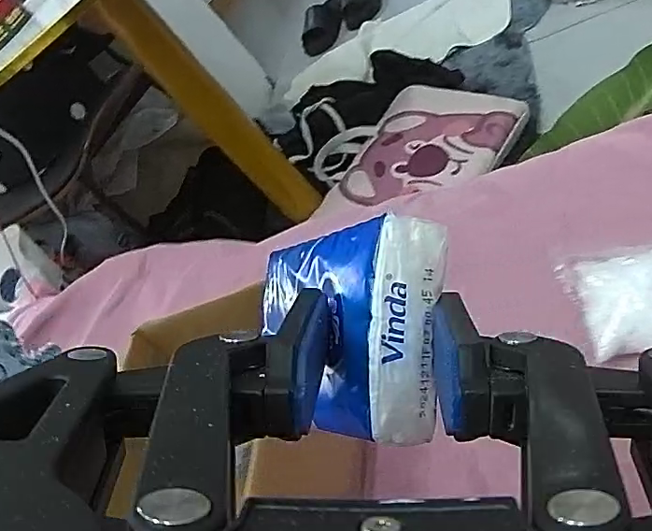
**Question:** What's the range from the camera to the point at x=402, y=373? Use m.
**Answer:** about 0.130 meters

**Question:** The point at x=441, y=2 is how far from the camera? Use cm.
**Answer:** about 162.6 centimeters

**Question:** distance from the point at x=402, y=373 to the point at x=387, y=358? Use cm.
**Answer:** about 0.4 centimeters

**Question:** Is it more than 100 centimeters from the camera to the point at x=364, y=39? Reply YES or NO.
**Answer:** YES

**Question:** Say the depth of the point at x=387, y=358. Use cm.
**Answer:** about 13.0 centimeters

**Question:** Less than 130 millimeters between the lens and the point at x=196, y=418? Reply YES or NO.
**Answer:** YES

